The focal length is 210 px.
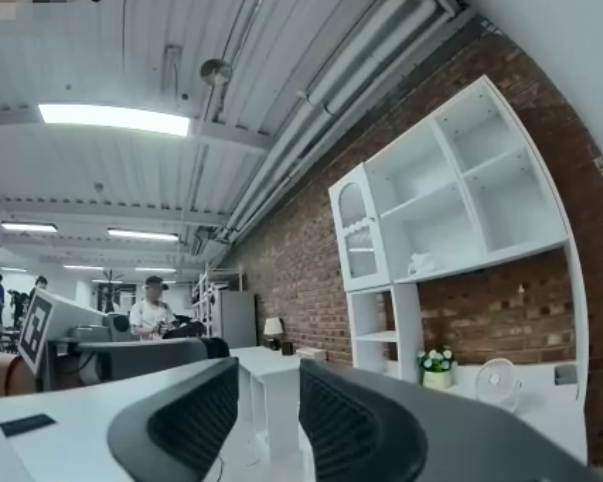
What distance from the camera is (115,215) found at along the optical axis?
2602mm

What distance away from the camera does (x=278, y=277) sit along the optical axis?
2.58 m

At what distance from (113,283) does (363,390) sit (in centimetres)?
555.8

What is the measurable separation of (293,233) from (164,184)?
6.295ft

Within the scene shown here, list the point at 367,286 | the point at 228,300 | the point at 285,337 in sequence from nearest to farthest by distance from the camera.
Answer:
the point at 367,286 < the point at 285,337 < the point at 228,300

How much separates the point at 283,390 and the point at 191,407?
65.47 inches

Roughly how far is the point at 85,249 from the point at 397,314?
5502 mm

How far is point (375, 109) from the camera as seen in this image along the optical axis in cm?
147.3

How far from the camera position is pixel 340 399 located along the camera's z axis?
68 millimetres

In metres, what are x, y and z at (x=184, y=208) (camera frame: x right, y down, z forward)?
(-1.861, -0.552, 3.102)

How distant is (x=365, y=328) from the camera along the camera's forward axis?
44.97 inches

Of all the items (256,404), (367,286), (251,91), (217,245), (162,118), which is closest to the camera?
(367,286)

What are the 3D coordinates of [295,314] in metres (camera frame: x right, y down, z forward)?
(-0.057, 0.783, 2.190)

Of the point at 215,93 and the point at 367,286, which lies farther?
the point at 215,93

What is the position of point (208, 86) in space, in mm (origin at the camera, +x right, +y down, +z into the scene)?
(-714, -1289, 1449)

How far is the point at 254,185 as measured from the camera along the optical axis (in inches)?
89.41

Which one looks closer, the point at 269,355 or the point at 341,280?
the point at 341,280

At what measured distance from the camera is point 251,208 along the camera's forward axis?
2800 mm

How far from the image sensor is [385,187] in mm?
1188

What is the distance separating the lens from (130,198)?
2619 mm

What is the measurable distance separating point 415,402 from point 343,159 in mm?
1893

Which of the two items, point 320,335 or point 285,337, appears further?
point 285,337

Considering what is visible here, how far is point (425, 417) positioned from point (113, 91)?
2.30m
